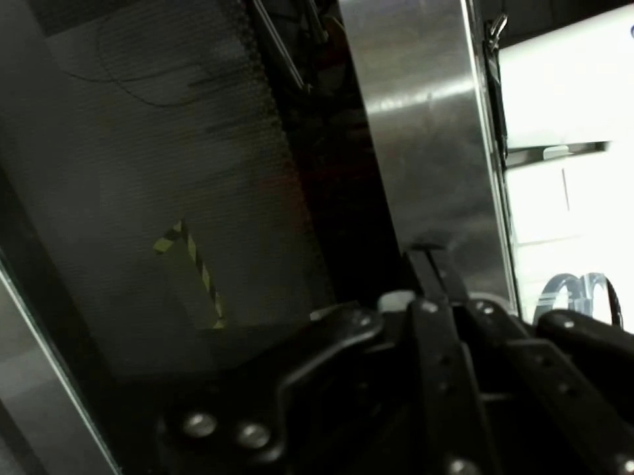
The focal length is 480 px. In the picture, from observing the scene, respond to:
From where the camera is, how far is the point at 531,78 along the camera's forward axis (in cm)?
22.5

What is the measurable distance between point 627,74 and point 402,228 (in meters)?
0.136

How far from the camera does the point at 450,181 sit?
16.1 cm

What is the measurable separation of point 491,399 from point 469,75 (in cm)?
10.0

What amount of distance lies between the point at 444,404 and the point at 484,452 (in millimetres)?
12

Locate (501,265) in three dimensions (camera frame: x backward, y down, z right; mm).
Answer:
(-166, 10, 65)

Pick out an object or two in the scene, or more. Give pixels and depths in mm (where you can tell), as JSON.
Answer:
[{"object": "cup", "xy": [612, 85], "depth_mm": 214}, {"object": "microwave door", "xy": [171, 171]}]

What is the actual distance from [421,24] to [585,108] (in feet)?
0.390

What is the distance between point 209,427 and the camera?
0.086 meters

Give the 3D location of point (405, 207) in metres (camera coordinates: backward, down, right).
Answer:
(-0.169, -0.011, 0.031)

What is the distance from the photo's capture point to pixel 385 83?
0.156 meters

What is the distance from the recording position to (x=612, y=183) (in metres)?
0.239

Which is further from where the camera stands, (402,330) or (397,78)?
(397,78)

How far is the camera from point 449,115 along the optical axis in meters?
0.154

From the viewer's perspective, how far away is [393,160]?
0.164 metres

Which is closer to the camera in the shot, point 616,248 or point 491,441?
point 491,441

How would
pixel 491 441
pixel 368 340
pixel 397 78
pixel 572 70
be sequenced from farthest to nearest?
pixel 572 70 > pixel 397 78 > pixel 368 340 > pixel 491 441

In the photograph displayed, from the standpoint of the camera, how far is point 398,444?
0.083 meters
